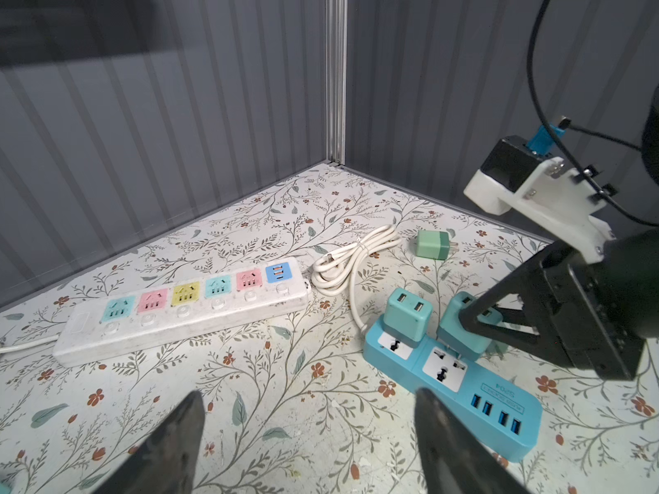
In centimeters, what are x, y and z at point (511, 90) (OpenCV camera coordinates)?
(30.5, -24.8, 49.5)

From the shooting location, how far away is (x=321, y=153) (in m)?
0.801

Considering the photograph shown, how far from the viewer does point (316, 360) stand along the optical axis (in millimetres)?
321

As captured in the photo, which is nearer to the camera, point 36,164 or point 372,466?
point 372,466

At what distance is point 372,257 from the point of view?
0.458 meters

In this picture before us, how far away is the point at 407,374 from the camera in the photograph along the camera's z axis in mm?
287

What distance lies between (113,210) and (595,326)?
0.622 m

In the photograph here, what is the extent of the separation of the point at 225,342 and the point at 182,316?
61 mm

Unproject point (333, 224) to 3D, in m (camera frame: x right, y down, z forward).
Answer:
(0.005, -0.040, 0.531)

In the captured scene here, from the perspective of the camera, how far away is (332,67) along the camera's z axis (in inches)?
27.25

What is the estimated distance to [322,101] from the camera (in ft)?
2.389

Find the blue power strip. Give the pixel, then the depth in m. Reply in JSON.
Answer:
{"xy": [503, 411], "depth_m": 0.257}

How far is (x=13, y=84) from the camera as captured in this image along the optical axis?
32.9 cm

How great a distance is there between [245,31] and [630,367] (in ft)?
2.149

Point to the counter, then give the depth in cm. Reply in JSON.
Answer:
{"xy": [255, 385], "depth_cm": 29.7}

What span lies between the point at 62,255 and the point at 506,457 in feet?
2.142

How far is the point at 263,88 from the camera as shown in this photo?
59.0 centimetres

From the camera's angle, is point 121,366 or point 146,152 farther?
point 146,152

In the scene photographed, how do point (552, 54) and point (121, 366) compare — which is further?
point (552, 54)
